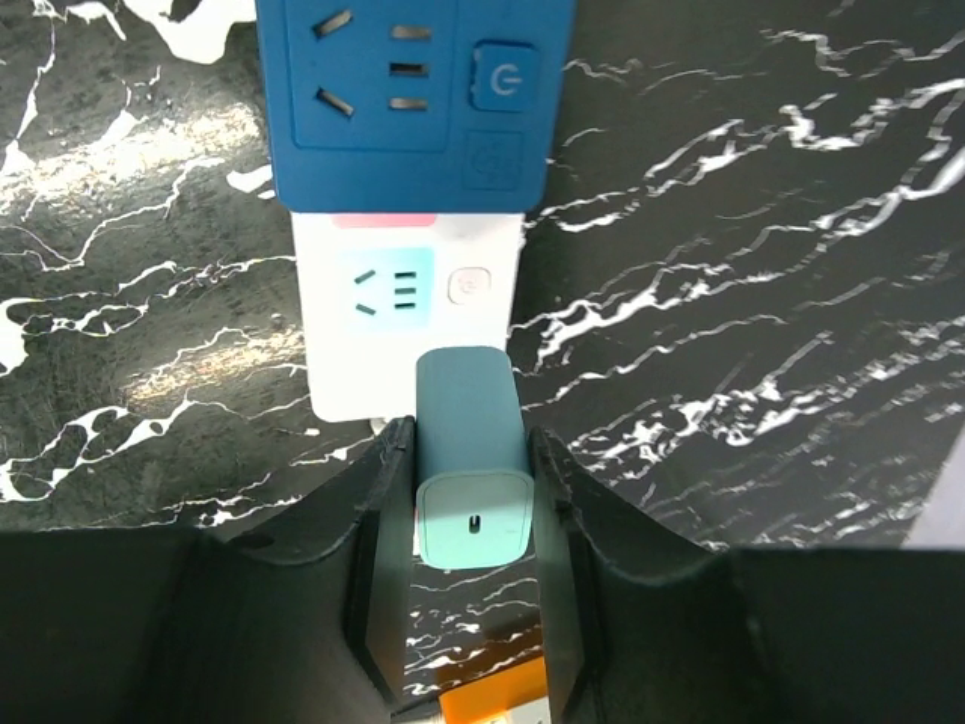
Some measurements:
<question>Tell me how long the blue cube adapter at (474,496) is, end to end. Measure in cm. Tell me briefly.</question>
<answer>About 5.7 centimetres, I think.</answer>
<question>How wide do my fingers need to spread to hold the blue cube adapter at (474,496)? Measure in cm. Answer in a sentence.</question>
<answer>It measures about 2.5 centimetres.</answer>
